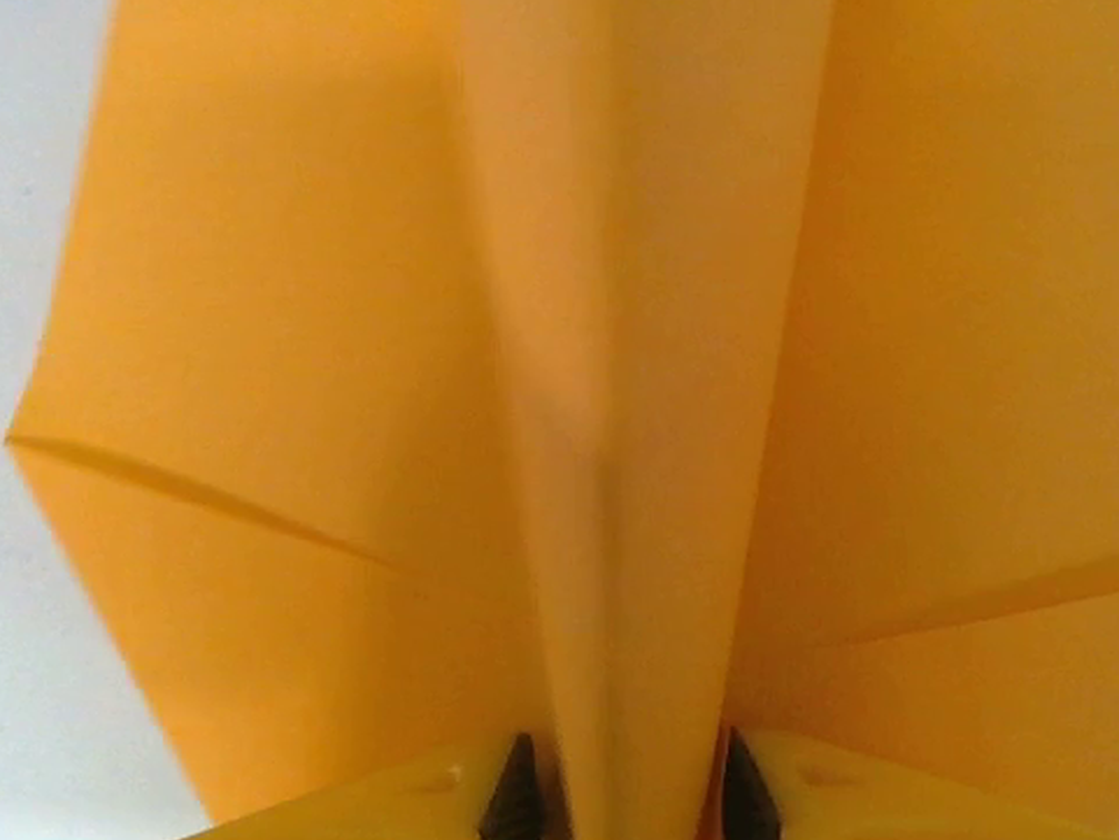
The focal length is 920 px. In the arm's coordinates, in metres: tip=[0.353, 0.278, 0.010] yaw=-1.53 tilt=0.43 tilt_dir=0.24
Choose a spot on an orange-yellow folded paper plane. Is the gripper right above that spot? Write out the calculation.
Orange-yellow folded paper plane: pixel (633, 336)
Where the gripper would land: (629, 777)
Error right in the image ≈ 0.002 m
Error up in the image ≈ 0.044 m
Image right, in the arm's axes = (cos(yaw), sin(yaw)) = (cos(-1.53), sin(-1.53)) = (0.041, -0.999)
Image up, in the arm's axes = (-sin(yaw), cos(yaw)) = (0.999, 0.041)
Move = error right · image right + error up · image up = 0.002 · (0.041, -0.999) + 0.044 · (0.999, 0.041) = (0.044, 0.000) m
Target = tip + move = (0.353, 0.278) + (0.044, 0.000) = (0.397, 0.278) m
Length of the move = √(0.044² + 0.000²) = 0.044 m
Lined up (within 0.02 m)? 0.044 ≥ 0.02, so no
